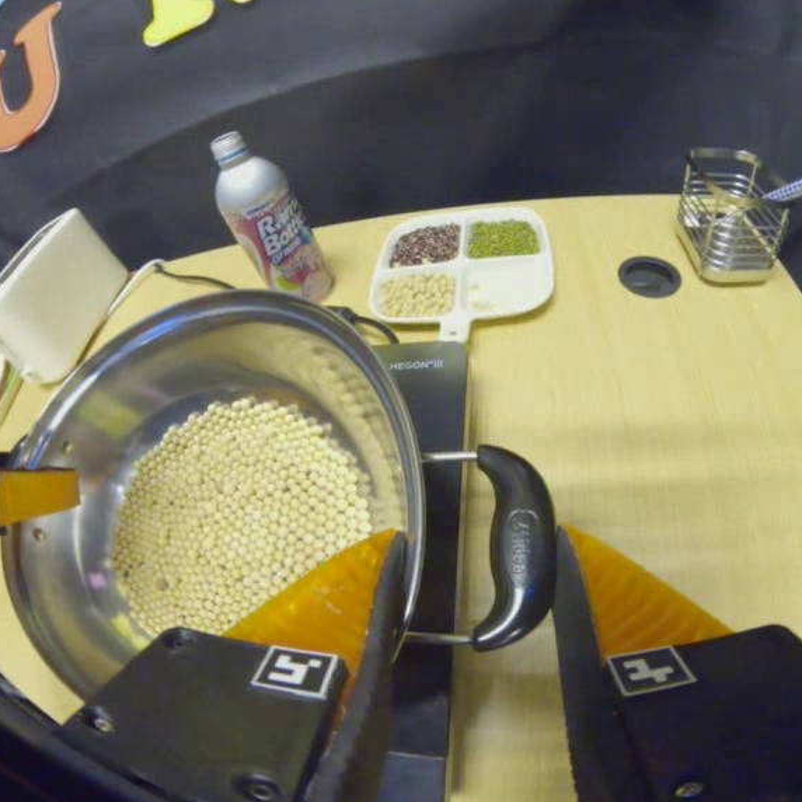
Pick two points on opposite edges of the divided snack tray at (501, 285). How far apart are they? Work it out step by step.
True span ≈ 15.2 cm
Edge pixels: (371, 286), (551, 264)
Apparent span = √((551 - 371)² + (286 - 264)²) = 181 px
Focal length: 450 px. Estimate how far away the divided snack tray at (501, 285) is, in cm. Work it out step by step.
Distance = focal length × true span / apparent span = 450 × 15.2 / 181 = 37.8 cm
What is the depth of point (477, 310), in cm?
33.3
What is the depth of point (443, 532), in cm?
19.5
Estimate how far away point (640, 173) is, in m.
0.557
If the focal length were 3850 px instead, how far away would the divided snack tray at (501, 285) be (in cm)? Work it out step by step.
Distance = focal length × true span / apparent span = 3850 × 15.2 / 181 = 323.3 cm
